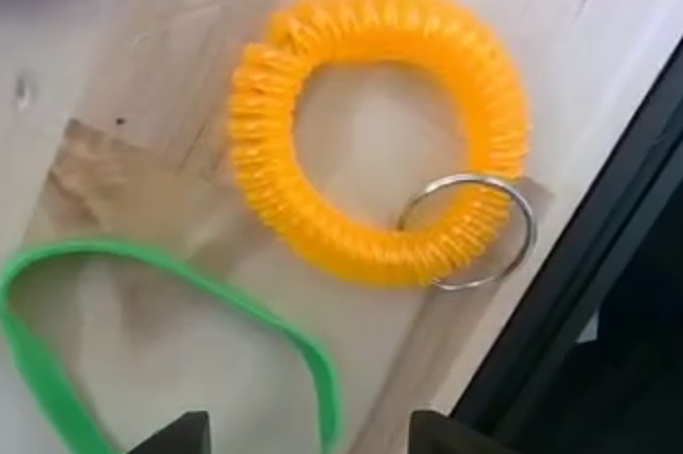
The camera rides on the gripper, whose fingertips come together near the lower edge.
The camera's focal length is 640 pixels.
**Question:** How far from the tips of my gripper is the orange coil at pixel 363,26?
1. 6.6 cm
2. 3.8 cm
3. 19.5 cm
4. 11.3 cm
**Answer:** 1

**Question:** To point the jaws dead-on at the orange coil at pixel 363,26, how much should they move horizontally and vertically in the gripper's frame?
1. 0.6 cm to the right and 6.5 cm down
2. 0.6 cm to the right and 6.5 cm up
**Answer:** 2

